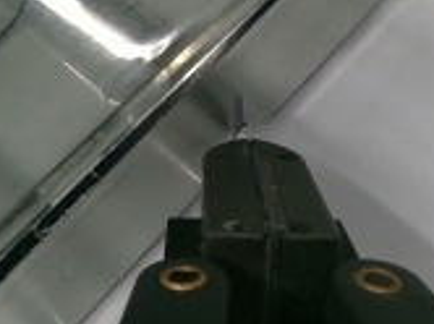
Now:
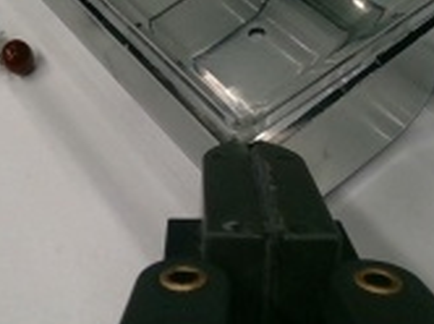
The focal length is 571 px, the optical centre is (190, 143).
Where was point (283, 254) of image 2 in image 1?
on the gripper
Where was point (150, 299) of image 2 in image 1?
on the gripper
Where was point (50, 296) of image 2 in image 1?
out of view
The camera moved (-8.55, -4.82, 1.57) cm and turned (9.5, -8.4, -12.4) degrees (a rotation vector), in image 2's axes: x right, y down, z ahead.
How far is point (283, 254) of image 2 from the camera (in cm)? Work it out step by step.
Same point in image 1: it moves with the camera, so can't triangulate
Depth ≈ 7.2 cm
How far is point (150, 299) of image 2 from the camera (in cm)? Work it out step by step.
Same point in image 1: it moves with the camera, so can't triangulate
Depth ≈ 6.6 cm
